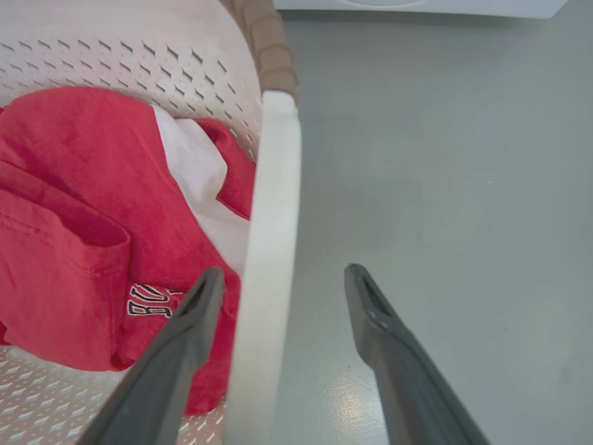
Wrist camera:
<question>As seen in the photo, which lies farther from the camera: the spot at pixel <147, 117> or the spot at pixel <495, 183>?</question>
<answer>the spot at pixel <495, 183></answer>
<question>Which one is farther, camera-wise: the spot at pixel <534, 408> or the spot at pixel <149, 118>?</question>
<answer>the spot at pixel <534, 408></answer>
<question>How far is the spot at pixel <439, 218> from the spot at pixel <495, 183> (centimetres)? Roughly is fine. Don't use digits.</question>
<answer>five centimetres</answer>
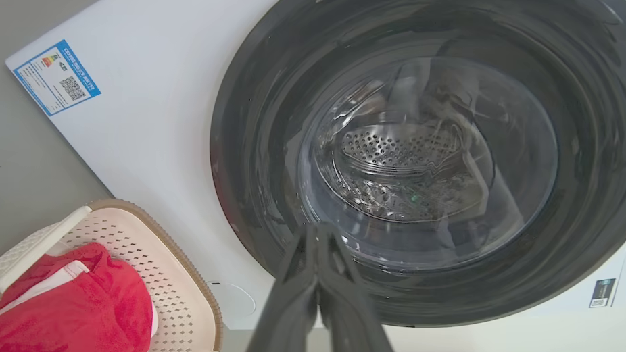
<question>As seen in the photo, which lies farther from the camera: the spot at pixel <92, 219> or the spot at pixel <93, 16>?</question>
<answer>the spot at pixel <92, 219></answer>
<question>Which one is farther, camera-wise: the spot at pixel <465, 351> or the spot at pixel <186, 121>?</question>
<answer>the spot at pixel <465, 351></answer>
<question>How far is the spot at pixel <196, 96> from the spot at pixel <93, 16> (centimetres)? Roughly is fine. Don't use digits.</question>
<answer>thirteen centimetres</answer>
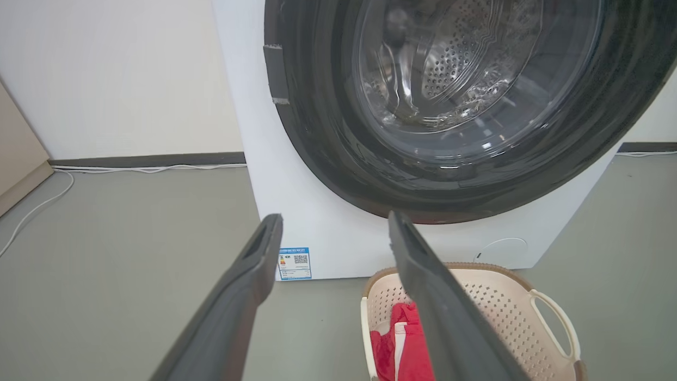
<question>As seen in the photo, which lies farther from the camera: the spot at pixel <509, 108> or the spot at pixel <69, 179>?</question>
<answer>the spot at pixel <69, 179></answer>
<question>Which one is farther, camera-wise: the spot at pixel <619, 195> or the spot at pixel <340, 200>?</question>
<answer>the spot at pixel <619, 195></answer>
<question>How far is the spot at pixel <152, 17> from the spot at pixel <619, 195> (centimetres)? Roughly is fine. Don't use digits.</question>
<answer>one hundred fifty-five centimetres</answer>
